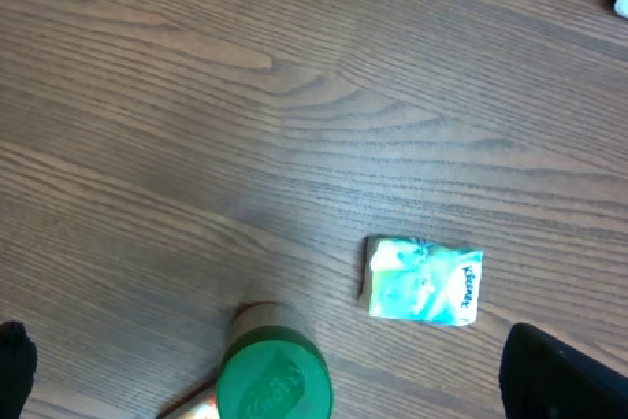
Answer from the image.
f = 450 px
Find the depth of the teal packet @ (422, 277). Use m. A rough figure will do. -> 0.29 m
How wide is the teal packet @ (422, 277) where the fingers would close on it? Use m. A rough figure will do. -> 0.05 m
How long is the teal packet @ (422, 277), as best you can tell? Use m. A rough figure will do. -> 0.07 m
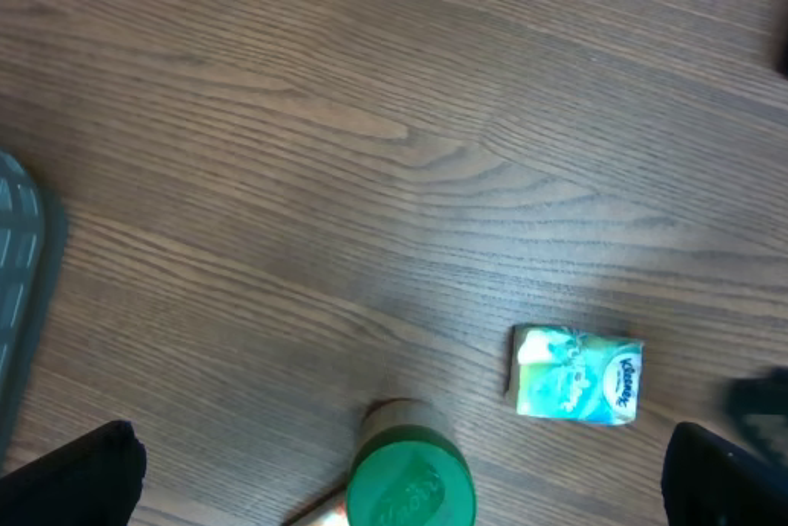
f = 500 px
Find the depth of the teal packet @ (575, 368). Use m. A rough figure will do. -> 0.30 m
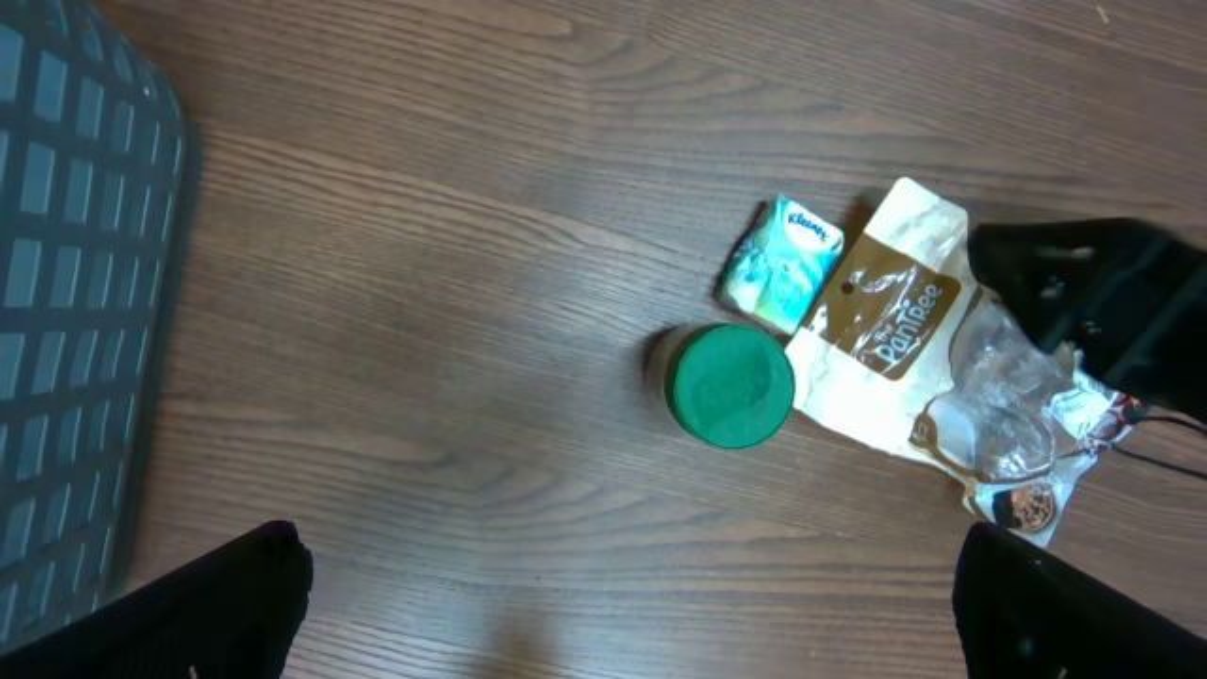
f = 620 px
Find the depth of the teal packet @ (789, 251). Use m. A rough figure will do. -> 0.37 m
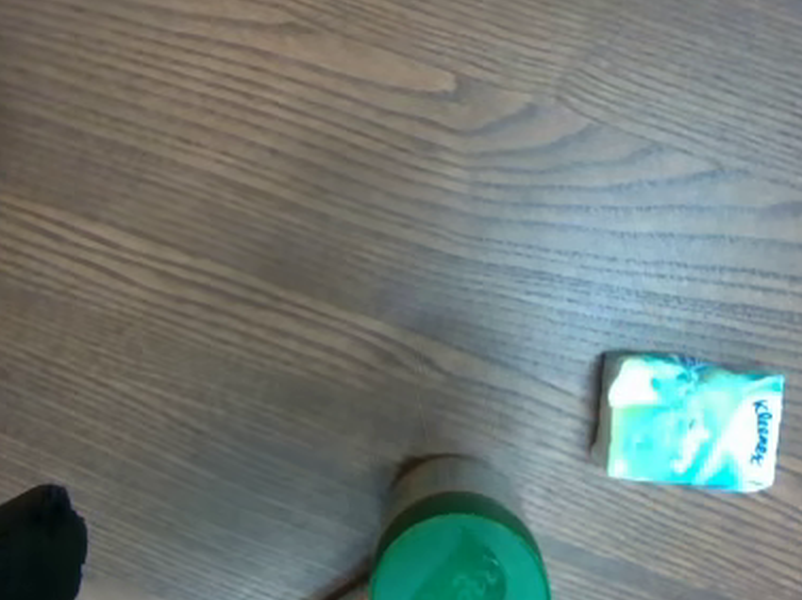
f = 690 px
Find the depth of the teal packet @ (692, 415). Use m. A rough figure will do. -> 0.29 m
